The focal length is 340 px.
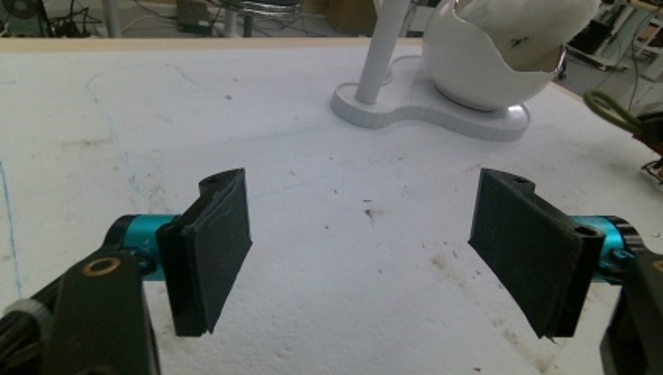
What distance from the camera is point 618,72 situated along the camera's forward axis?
3450 millimetres

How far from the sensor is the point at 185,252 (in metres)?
0.071

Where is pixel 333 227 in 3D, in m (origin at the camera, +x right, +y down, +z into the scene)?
(0.001, 0.024, 0.203)

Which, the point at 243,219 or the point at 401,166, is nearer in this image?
the point at 243,219

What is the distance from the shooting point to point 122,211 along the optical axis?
0.175 m

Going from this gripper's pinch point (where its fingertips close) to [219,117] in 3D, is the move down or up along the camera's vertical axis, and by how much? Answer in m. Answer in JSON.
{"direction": "up", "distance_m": 0.061}

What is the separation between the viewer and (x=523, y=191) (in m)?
0.088

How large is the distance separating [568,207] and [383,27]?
21.4cm

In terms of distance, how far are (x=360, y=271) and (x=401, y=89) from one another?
0.228 meters

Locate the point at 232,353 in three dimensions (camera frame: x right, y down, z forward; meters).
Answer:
(-0.041, 0.068, 0.138)

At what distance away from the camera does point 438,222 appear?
0.750ft

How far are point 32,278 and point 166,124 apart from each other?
0.420ft

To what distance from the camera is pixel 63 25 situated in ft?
4.918

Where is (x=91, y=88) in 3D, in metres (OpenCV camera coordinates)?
(-0.177, -0.073, 0.248)

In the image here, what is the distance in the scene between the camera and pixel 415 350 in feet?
0.517

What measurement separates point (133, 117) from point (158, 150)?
1.60 inches

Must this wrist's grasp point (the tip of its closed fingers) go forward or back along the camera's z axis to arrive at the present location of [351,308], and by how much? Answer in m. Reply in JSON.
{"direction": "forward", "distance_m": 0.052}

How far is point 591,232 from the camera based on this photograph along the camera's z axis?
6.8 centimetres

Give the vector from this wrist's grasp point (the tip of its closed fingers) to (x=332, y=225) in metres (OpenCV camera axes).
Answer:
(-0.009, 0.015, 0.090)

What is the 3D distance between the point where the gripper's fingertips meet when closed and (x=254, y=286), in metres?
0.078

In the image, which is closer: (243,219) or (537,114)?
(243,219)

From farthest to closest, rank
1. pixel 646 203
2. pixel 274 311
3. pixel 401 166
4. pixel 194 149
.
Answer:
pixel 646 203 > pixel 401 166 > pixel 194 149 > pixel 274 311

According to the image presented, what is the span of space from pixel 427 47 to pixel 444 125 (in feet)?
0.270

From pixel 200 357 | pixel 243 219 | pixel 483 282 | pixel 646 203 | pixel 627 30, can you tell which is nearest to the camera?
pixel 243 219

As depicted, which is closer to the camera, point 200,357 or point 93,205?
point 200,357

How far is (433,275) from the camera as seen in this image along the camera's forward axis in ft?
0.634
